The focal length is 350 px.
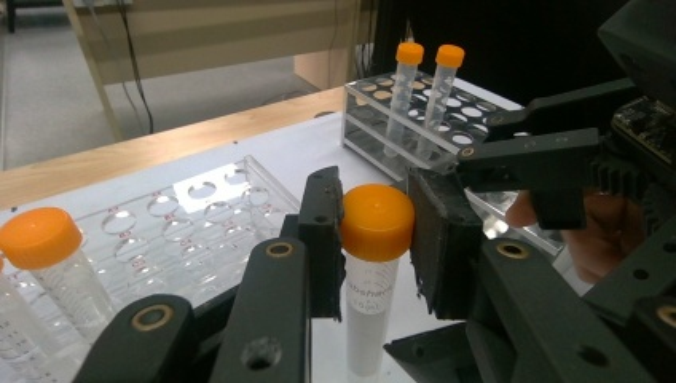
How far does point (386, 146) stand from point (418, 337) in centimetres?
26.6

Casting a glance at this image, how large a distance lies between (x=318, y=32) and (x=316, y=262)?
1719mm

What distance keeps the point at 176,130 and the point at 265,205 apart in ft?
0.971

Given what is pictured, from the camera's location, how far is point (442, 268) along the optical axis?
7.8 centimetres

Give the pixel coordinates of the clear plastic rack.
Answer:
(198,216)

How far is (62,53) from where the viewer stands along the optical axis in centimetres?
246.2

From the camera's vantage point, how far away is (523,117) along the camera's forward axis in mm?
145

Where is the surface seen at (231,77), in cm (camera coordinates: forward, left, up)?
(224.7, 68.9, 74.3)

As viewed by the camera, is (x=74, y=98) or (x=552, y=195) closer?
(x=552, y=195)

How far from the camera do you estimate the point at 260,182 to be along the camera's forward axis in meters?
0.225

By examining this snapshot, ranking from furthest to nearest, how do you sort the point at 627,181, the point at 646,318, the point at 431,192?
the point at 627,181, the point at 431,192, the point at 646,318

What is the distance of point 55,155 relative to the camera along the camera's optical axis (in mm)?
1516

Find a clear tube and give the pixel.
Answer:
(367, 311)

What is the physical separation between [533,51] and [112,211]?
3.842 feet

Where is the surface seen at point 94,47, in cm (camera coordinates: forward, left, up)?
(120.5, 85.3, 50.8)

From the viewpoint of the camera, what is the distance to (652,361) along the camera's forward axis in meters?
0.065

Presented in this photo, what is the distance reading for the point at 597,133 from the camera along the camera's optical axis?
0.390ft

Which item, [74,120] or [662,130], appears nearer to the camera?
[662,130]

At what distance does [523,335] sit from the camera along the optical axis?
0.052 m
